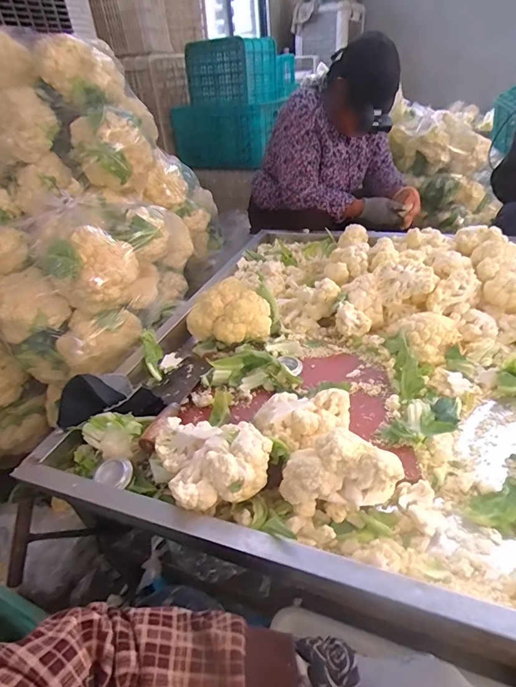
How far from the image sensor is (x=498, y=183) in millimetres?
1321

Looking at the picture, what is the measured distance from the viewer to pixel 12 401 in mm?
1100

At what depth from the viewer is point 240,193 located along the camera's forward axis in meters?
2.118

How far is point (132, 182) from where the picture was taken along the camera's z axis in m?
1.025

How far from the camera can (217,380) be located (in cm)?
78.9

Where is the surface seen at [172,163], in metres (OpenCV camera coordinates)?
(-0.267, -0.563, 1.254)

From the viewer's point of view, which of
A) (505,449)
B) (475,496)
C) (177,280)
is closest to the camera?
(475,496)

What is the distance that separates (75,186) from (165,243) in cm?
25.4

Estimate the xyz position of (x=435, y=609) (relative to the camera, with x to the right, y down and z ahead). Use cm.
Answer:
(17.5, 26.2, 39.4)

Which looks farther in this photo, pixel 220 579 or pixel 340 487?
pixel 220 579

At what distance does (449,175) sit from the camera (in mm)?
1883

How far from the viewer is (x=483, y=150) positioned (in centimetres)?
185.0

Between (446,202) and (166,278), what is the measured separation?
1549 mm

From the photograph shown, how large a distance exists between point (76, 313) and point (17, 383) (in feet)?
0.989

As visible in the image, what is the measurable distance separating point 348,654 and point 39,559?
29.98 inches

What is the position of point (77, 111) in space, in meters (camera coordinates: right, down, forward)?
(-0.403, -0.520, 0.897)

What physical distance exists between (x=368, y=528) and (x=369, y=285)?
0.548 m

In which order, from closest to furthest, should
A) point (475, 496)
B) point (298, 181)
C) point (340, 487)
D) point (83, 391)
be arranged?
point (340, 487) < point (475, 496) < point (83, 391) < point (298, 181)

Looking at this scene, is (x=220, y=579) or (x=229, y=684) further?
(x=220, y=579)

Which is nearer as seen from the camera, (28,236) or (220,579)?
(220,579)

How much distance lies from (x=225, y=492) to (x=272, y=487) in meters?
0.111

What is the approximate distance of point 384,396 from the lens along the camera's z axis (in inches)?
29.36

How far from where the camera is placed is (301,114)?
1225mm
